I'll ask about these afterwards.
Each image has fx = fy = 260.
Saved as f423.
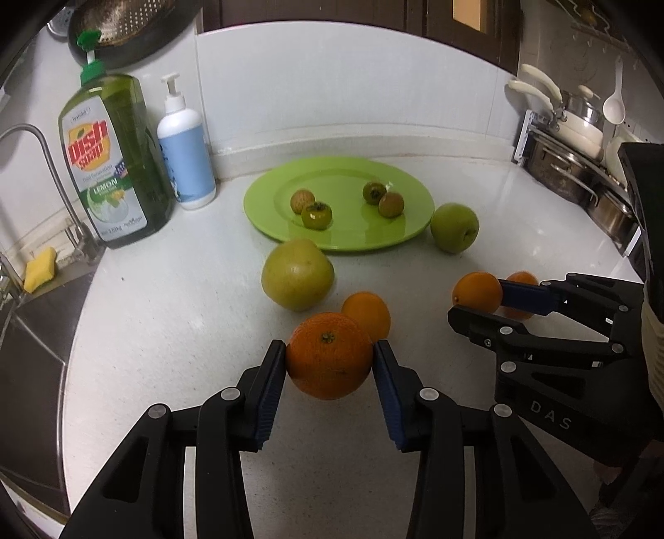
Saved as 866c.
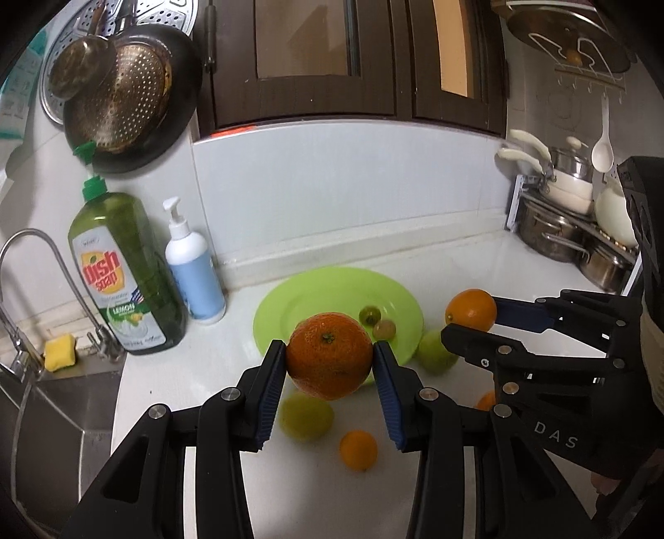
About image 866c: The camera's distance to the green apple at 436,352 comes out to 24.4 cm.
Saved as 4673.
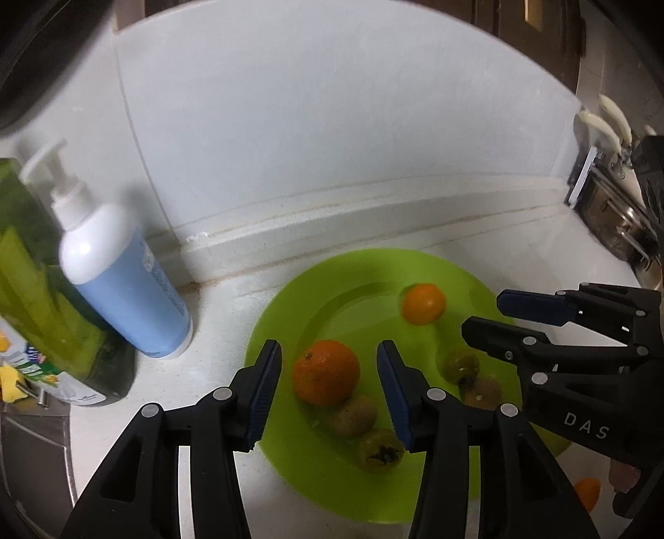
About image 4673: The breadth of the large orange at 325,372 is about 4.1 cm.
